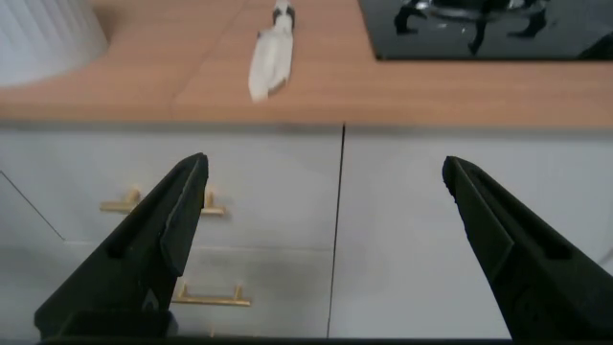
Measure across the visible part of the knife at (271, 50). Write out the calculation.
Actual size ≈ 4.0 cm
Edge pixels: (255, 48), (292, 54)
Size in the image = sqrt((292 - 255)^2 + (54 - 48)^2) = 37 px
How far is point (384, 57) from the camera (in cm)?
31.4
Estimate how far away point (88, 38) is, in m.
0.34
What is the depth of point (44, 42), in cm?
31.2
